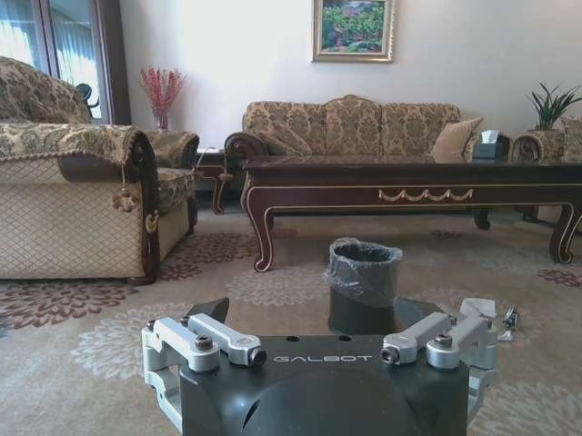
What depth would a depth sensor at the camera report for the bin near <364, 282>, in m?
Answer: 1.05
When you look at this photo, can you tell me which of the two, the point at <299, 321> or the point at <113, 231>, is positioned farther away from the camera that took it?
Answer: point at <113, 231>
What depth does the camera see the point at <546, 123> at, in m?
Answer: 3.41
